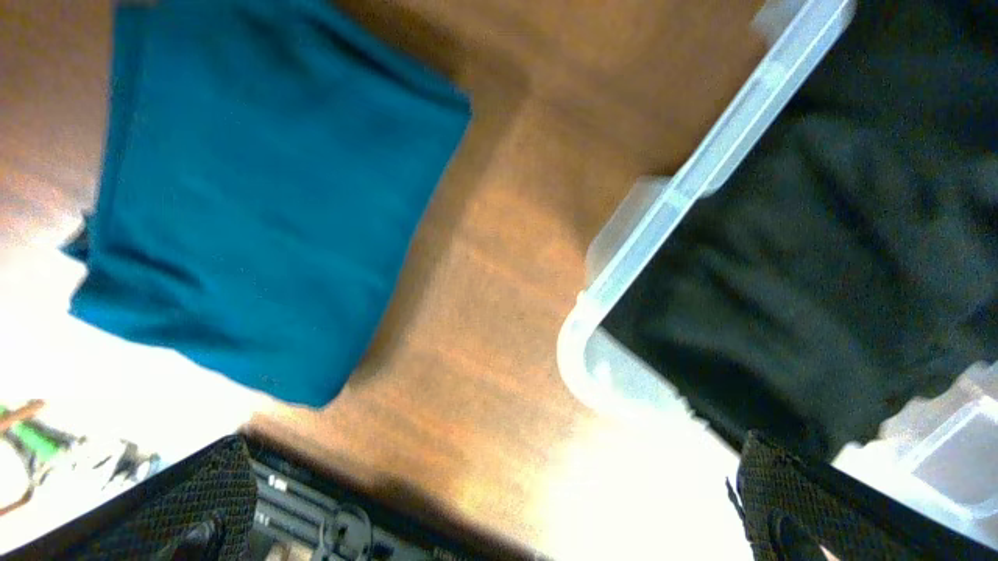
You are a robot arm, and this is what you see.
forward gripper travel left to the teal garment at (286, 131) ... 8 inches.
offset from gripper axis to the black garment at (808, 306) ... Right: 6 inches, then down: 2 inches.
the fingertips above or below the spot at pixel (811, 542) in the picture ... Above.
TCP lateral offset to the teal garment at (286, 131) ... Left: 5 inches.
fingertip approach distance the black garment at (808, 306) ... 6 inches.
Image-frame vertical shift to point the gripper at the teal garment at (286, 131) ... Up.
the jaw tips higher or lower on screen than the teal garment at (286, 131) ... Lower.
